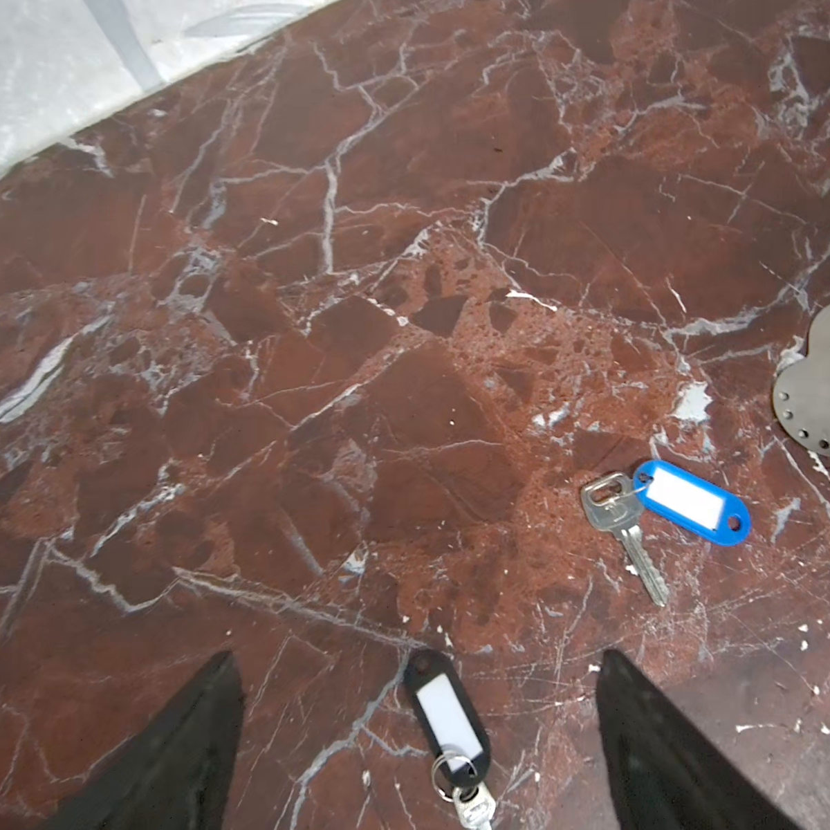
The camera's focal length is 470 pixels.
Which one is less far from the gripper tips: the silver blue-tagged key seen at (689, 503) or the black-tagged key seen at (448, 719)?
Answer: the black-tagged key
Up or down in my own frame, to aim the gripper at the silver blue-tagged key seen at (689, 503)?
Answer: down
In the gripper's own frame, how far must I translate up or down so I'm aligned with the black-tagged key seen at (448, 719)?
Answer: down: 101 mm
